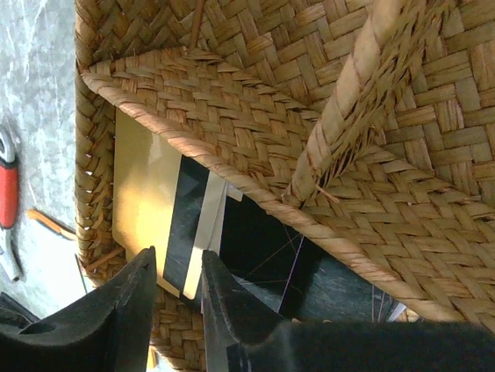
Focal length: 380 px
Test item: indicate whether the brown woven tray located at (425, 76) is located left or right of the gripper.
right
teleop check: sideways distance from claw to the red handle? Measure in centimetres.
16.6 centimetres to the left
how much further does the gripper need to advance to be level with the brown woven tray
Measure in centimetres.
2.0 centimetres
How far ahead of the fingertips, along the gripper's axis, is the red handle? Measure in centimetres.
16.3 centimetres
